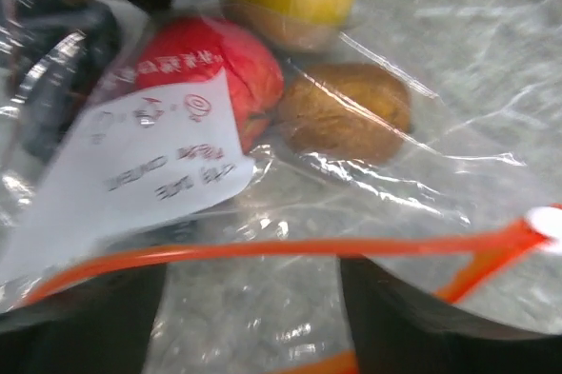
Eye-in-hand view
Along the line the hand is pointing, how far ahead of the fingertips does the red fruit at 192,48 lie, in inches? 3in
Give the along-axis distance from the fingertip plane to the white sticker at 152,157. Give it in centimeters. 2cm
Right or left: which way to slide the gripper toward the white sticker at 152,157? left
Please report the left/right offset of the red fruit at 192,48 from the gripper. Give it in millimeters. left 26mm
